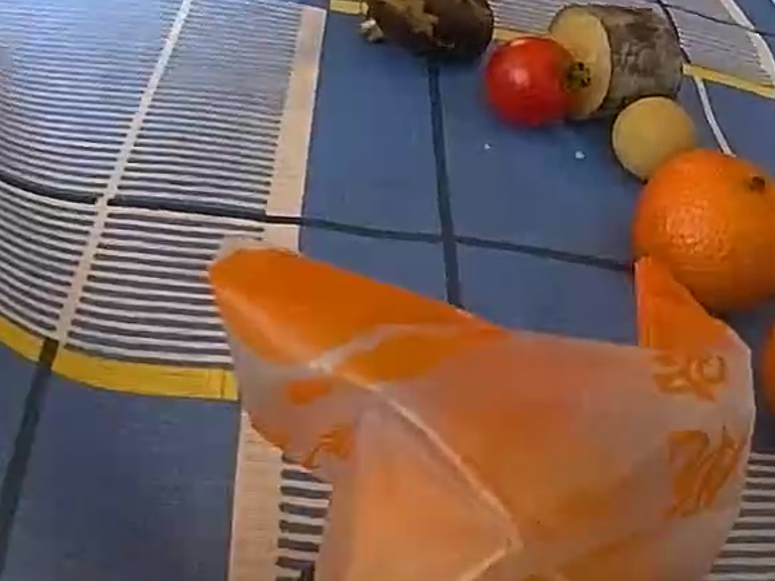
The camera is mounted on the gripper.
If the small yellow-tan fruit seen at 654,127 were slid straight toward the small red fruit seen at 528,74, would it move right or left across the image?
Left
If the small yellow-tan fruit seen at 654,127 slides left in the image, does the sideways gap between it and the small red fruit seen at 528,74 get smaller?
Yes
